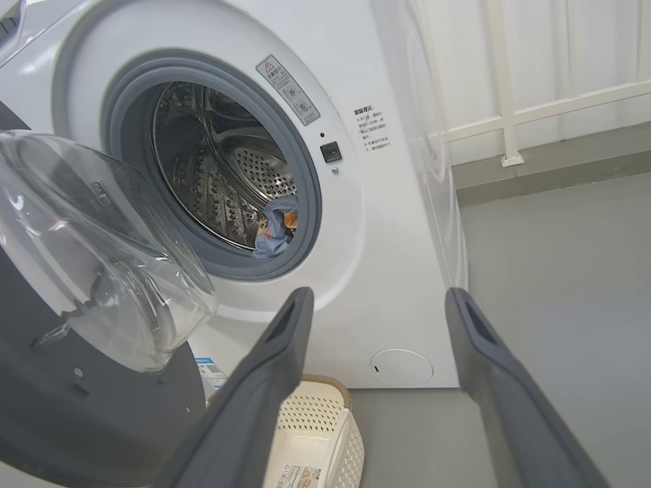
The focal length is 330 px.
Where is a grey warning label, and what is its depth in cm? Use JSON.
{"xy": [287, 87], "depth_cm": 35.0}
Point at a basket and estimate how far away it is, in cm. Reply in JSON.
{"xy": [321, 419], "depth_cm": 52.8}
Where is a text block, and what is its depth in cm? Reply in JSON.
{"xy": [369, 127], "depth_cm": 33.9}
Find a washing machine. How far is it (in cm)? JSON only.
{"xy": [402, 224], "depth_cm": 38.6}
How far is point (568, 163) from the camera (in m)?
0.98
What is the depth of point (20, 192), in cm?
21.6
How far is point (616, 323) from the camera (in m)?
0.54
